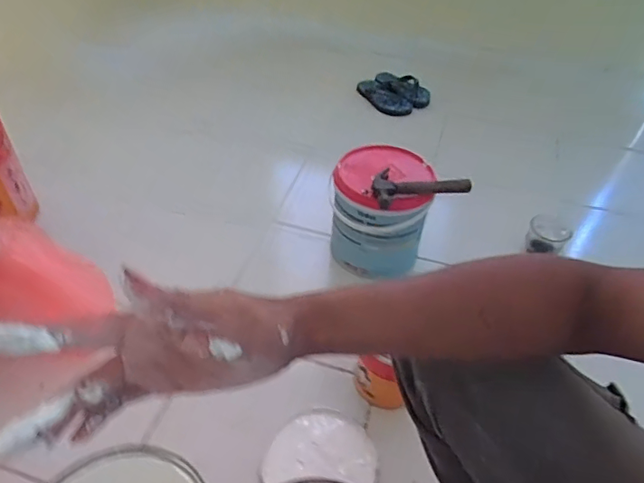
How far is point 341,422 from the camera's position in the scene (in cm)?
76.4

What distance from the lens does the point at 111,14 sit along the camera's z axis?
1.409 meters

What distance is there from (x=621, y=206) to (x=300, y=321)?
4.068ft

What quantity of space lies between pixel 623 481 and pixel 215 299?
388 mm

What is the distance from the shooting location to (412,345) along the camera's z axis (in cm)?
38.8

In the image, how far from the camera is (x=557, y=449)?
42.6 cm

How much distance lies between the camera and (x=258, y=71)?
4.630 feet

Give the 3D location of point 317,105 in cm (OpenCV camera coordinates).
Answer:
(-1.1, -37.7, 141.5)

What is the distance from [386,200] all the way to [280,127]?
0.782 meters

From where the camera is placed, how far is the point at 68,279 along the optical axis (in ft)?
2.545

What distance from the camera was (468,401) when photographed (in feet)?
1.415

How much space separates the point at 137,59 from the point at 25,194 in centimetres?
63.3

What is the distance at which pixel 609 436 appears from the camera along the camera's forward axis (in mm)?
441

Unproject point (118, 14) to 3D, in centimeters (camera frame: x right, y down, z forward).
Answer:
(-56.0, -62.7, 140.6)

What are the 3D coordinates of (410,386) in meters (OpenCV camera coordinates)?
(0.081, 0.133, 0.467)

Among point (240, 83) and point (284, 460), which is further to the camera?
point (240, 83)

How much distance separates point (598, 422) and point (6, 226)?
79.3cm

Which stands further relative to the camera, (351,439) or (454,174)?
(454,174)

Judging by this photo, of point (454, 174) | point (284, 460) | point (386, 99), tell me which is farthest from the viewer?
point (454, 174)

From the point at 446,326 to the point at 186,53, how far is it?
3.941 feet

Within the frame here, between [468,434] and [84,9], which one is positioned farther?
[84,9]

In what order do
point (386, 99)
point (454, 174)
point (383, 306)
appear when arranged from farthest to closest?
point (454, 174), point (386, 99), point (383, 306)

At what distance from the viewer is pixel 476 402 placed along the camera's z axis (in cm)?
43.0
